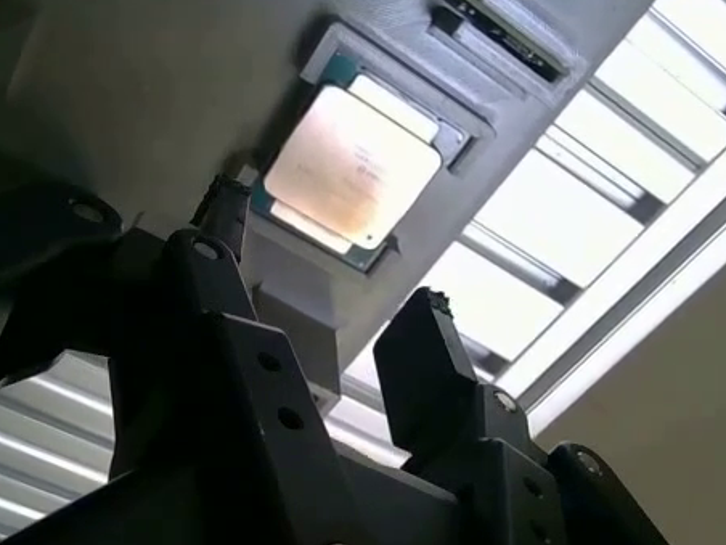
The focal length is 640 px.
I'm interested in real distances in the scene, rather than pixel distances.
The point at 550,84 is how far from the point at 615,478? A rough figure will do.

approx. 0.10 metres

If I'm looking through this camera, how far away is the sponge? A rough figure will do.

I don't see any sponge in this image.

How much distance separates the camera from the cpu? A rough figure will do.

approx. 0.19 metres

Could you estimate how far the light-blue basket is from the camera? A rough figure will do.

I can't find the light-blue basket in this picture.

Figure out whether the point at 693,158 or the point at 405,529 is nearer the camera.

the point at 405,529

